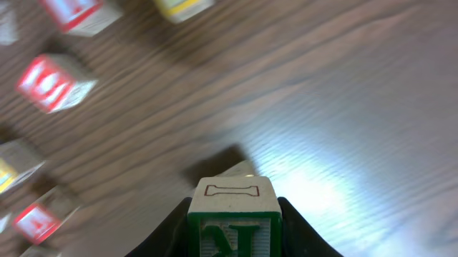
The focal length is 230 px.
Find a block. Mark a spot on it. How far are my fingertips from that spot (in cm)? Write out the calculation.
Where the fingertips would meet: at (228, 210), depth ≈ 9.5 cm
Block: at (234, 213), depth ≈ 7.2 cm
Ahead = object depth - fingertip depth = 7.2 - 9.5 = -2.3 cm
Right of the fingertips ≈ 0.2 cm
Down from the fingertips ≈ -0.7 cm
Total distance = sqrt(ahead^2 + right^2 + down^2) = sqrt((-2.3)^2 + 0.2^2 + (-0.7)^2) = 2.4 cm
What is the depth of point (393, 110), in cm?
20.1
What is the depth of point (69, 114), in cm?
20.3
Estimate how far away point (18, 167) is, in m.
0.19
